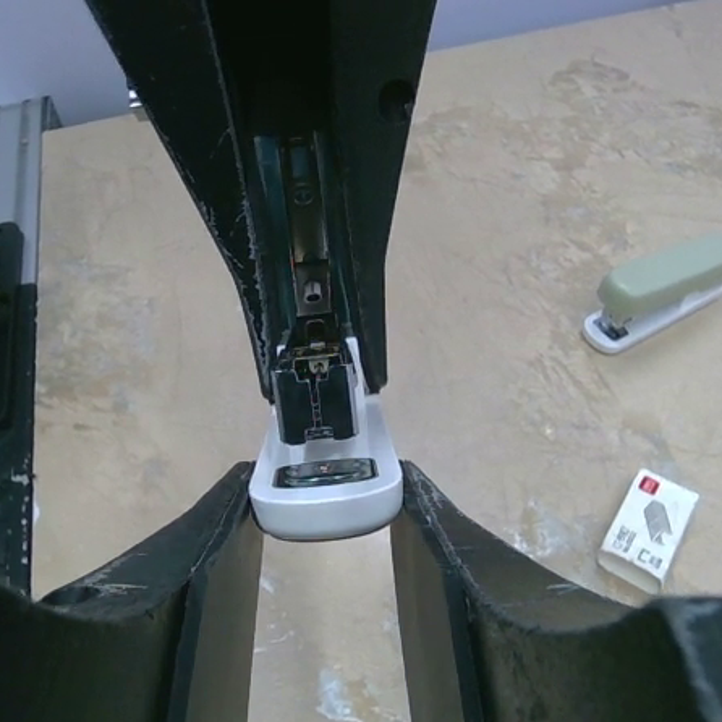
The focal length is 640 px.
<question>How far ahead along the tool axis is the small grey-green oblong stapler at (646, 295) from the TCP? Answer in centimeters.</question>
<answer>19.1 centimeters or so.</answer>
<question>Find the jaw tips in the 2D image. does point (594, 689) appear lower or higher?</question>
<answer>Point (594, 689) is lower in the 2D image.</answer>
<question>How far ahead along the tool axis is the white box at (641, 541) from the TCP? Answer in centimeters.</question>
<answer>About 6.1 centimeters.</answer>
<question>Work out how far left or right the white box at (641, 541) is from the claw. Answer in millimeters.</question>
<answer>For the white box at (641, 541): 150 millimeters to the right.</answer>
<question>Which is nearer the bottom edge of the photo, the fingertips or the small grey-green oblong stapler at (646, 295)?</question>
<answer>The fingertips are closer to the bottom edge than the small grey-green oblong stapler at (646, 295).</answer>
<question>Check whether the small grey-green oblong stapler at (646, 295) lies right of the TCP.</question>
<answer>yes</answer>
